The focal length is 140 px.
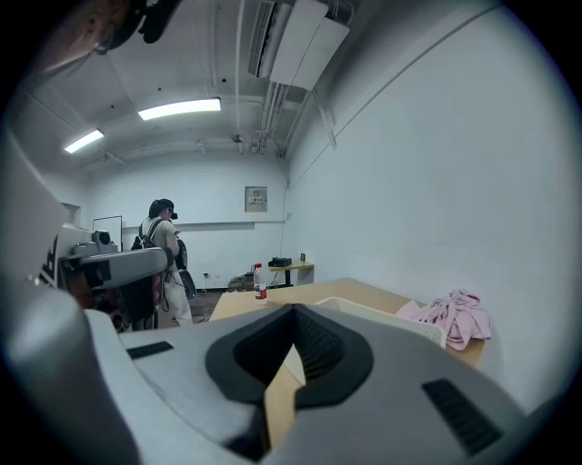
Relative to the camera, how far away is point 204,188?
99.74 inches

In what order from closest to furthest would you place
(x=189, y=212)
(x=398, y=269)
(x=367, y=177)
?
(x=398, y=269) < (x=367, y=177) < (x=189, y=212)

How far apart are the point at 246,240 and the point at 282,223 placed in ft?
2.778

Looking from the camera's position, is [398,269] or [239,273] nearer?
[398,269]

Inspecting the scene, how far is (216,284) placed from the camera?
265.2 cm

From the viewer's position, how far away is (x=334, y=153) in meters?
1.317

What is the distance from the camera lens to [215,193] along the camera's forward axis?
2.603 m

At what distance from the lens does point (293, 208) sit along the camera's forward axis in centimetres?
277.7

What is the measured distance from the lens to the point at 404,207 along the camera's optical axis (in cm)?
67.9

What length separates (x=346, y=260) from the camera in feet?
4.068

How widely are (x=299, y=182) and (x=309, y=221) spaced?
32.57 inches

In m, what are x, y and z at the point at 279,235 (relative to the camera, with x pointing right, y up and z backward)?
(-0.307, -0.037, -3.011)

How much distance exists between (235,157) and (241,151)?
214 millimetres

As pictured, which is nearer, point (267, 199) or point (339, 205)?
point (339, 205)

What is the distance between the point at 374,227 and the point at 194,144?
355.1 cm

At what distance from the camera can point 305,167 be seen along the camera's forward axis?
2.100 meters

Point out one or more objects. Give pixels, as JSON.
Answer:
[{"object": "person", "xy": [167, 233]}]

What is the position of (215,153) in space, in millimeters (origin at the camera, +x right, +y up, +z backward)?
(-1725, 1785, -2574)
